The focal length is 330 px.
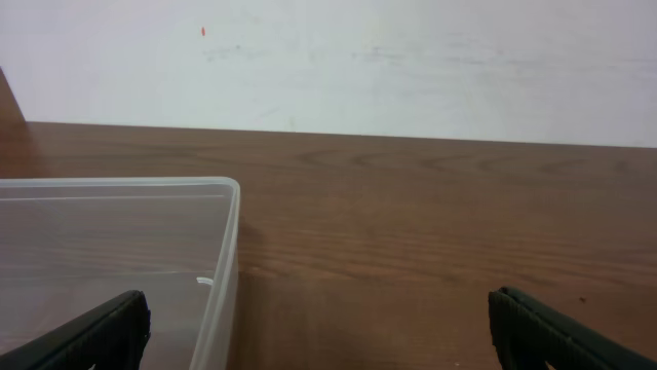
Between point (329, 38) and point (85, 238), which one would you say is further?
point (329, 38)

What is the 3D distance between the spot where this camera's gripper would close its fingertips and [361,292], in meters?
0.226

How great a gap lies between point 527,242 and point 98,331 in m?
0.416

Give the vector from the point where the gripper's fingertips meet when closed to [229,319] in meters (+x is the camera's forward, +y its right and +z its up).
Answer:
(0.183, -0.084, -0.078)

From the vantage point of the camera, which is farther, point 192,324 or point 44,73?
point 44,73

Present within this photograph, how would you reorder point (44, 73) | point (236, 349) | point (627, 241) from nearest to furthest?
point (236, 349), point (627, 241), point (44, 73)

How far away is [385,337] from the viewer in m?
0.271

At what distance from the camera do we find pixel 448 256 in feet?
1.166

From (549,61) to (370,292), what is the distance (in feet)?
1.624

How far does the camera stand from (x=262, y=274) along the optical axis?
0.322 meters

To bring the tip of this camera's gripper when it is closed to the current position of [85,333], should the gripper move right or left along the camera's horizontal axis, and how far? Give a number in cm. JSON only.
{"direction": "left", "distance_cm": 5.1}

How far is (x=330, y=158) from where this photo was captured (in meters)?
0.532

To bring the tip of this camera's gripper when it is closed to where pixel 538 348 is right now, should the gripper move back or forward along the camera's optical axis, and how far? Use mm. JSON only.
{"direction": "back", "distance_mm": 20}

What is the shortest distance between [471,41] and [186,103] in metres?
0.487

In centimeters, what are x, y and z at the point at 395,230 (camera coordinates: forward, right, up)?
(38.9, 7.5, -5.2)

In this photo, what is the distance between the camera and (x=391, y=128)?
603 millimetres

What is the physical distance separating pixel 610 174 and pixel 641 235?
17.6 cm

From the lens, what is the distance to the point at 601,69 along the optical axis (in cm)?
54.4

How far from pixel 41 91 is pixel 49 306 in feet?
1.586

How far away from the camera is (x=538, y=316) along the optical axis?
0.075m

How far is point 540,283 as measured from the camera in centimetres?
32.9

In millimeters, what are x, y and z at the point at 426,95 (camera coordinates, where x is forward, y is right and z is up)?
(569, 163, 155)

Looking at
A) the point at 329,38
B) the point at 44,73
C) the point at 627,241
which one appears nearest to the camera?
the point at 627,241

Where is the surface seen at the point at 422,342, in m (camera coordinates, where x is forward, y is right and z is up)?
(0.268, 0.074, -0.127)

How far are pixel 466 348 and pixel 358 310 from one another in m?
0.091

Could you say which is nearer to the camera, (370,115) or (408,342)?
(408,342)

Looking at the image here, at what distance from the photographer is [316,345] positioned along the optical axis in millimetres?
262
